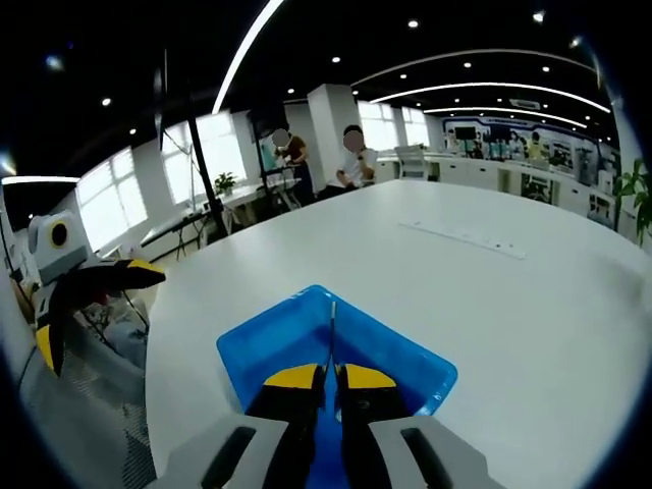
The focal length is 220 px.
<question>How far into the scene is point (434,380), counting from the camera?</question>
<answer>12.0 cm.</answer>
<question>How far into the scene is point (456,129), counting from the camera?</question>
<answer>346.0 cm.</answer>
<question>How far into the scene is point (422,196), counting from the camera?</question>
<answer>70.1 cm.</answer>
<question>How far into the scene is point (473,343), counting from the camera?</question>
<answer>17.3 cm.</answer>
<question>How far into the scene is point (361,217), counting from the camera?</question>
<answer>57.8 cm.</answer>
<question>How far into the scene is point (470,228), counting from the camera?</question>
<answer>40.2 cm.</answer>
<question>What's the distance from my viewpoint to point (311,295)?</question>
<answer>22.4 cm.</answer>
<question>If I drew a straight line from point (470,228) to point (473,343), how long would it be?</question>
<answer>32.3 cm.</answer>
